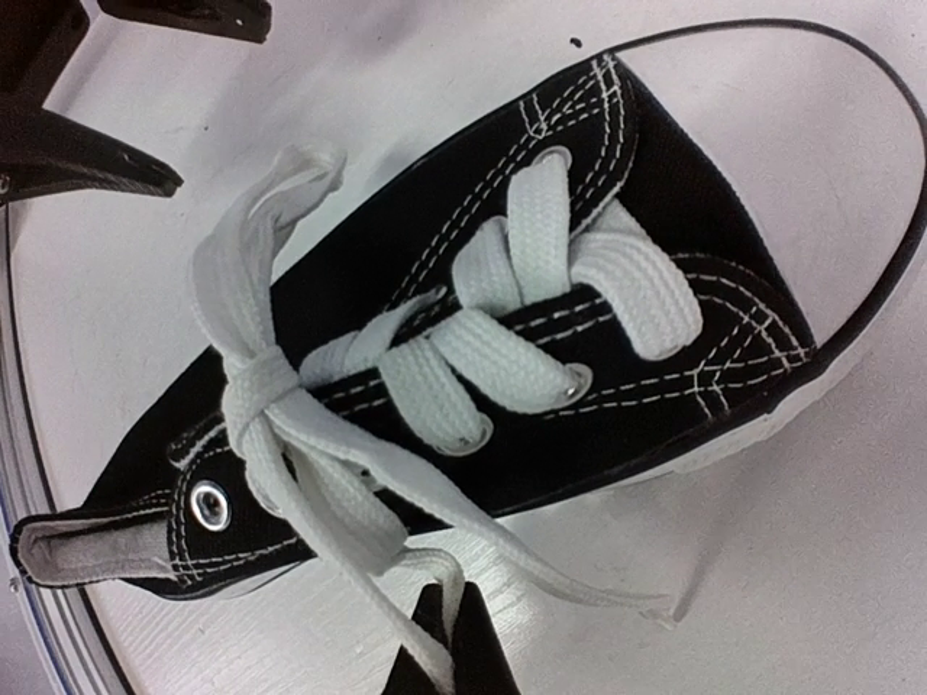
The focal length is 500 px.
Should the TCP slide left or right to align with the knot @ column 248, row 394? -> left
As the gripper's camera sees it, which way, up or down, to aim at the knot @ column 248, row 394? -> up
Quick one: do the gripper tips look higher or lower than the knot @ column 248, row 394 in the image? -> lower
